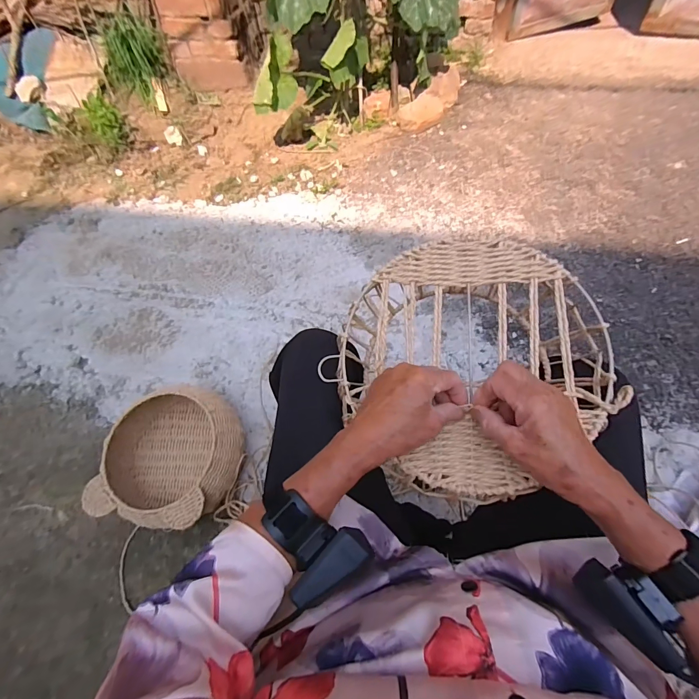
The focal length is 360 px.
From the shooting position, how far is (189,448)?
89.7cm

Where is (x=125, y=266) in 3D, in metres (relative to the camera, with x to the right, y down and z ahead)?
(-0.772, -0.285, 1.258)

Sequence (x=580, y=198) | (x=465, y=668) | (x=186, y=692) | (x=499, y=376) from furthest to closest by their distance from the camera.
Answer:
1. (x=580, y=198)
2. (x=499, y=376)
3. (x=465, y=668)
4. (x=186, y=692)

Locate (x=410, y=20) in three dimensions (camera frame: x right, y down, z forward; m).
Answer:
(0.224, -1.213, 1.344)

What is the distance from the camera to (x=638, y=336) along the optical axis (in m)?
1.035

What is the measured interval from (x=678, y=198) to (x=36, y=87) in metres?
2.957

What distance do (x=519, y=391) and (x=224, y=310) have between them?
0.976 meters

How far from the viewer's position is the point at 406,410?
1.052ft

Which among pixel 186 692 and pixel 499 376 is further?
pixel 499 376

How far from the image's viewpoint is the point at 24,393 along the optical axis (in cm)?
102.6

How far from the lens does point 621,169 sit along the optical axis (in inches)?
56.25

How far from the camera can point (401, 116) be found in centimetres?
157.2

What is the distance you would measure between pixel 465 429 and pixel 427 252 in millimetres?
209

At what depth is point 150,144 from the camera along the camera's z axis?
167.5cm

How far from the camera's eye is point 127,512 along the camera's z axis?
74.9 cm

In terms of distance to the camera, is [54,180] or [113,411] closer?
[113,411]

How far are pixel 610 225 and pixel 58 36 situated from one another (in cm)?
278.5

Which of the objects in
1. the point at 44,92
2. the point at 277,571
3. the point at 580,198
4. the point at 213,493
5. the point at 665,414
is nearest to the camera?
the point at 277,571

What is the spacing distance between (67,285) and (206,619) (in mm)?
1335

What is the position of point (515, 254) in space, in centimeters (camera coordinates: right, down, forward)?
(19.2, -11.0, 42.1)

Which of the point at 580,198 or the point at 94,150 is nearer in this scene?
the point at 580,198

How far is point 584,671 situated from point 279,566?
22.2 cm

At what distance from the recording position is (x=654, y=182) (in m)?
1.394
